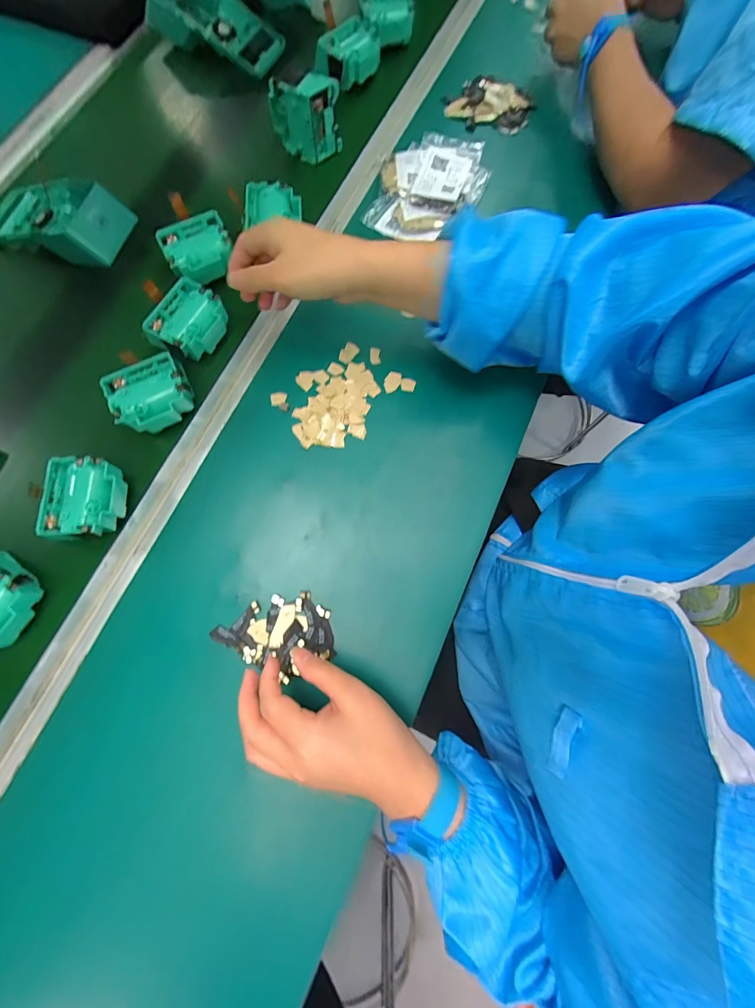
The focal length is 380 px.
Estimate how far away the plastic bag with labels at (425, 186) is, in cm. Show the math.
Opposite edges: (378, 175), (489, 175)
True size ≈ 13.9 cm
Size in the image = 489 - 378 = 111 px
Distance from the camera = focal length × true size / size in the image = 380 × 13.9 / 111 = 47.6 cm
